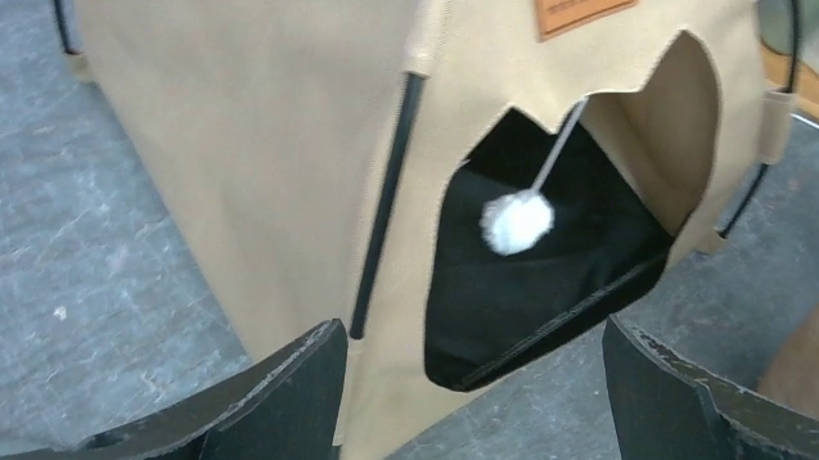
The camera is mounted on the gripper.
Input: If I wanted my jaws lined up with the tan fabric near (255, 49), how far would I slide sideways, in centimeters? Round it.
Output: 11cm left
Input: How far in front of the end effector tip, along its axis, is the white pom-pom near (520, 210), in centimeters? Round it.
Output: 19cm
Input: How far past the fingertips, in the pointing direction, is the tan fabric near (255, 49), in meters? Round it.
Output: 0.17m
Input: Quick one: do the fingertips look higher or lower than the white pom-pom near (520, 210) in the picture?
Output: lower
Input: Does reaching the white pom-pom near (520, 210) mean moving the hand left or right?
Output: right
